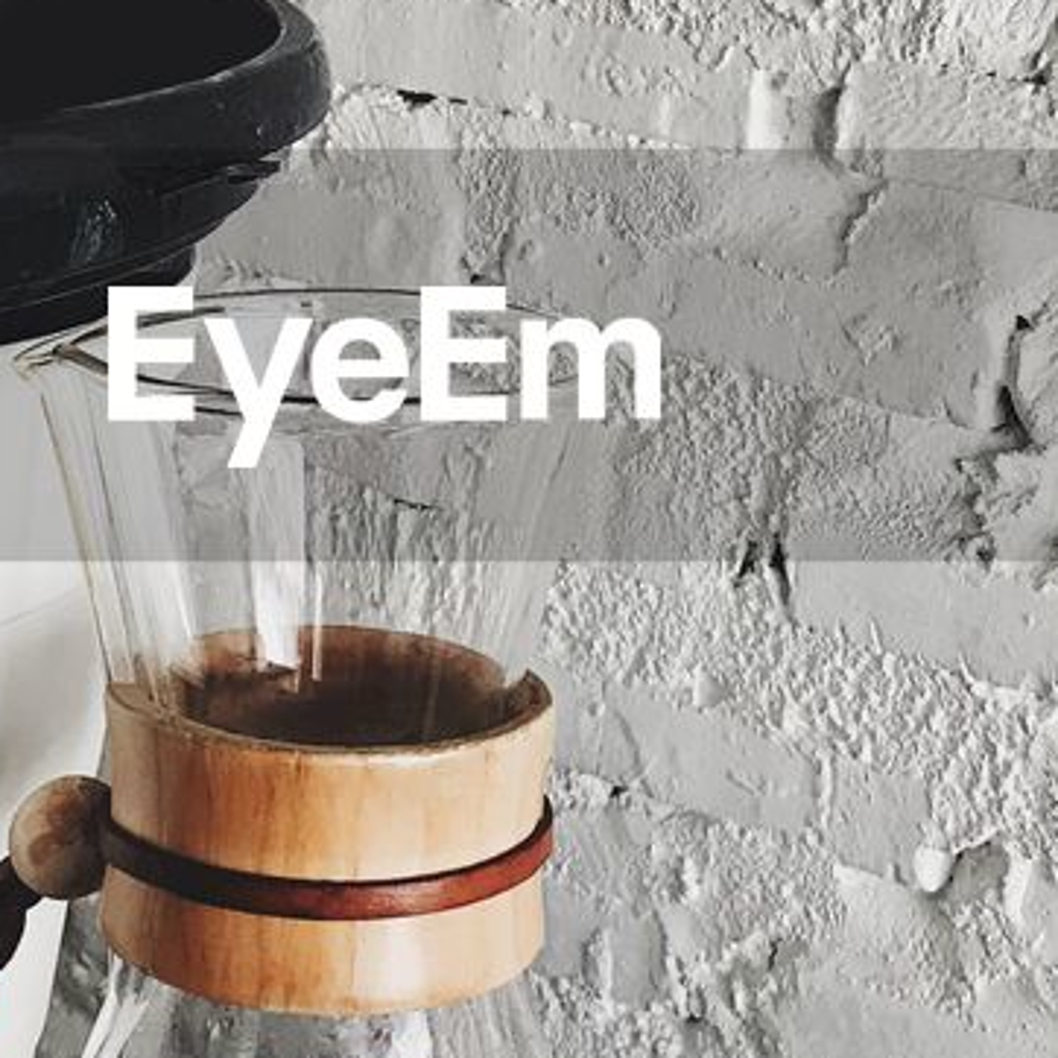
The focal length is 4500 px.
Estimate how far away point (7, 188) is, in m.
0.663
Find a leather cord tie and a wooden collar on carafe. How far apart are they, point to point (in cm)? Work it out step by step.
Leather cord tie: pixel (97, 849), depth ≈ 72.1 cm
Wooden collar on carafe: pixel (328, 831), depth ≈ 69.5 cm
Gap across the image ≈ 3.8 cm
Depth gap = 72.1 − 69.5 = 2.6 cm
Straight-line distance = √(gap across the image² + depth gap²) = √(3.8² + 2.6²) = 4.6 cm
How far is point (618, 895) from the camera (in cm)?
90.8
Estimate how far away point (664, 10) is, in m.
0.868
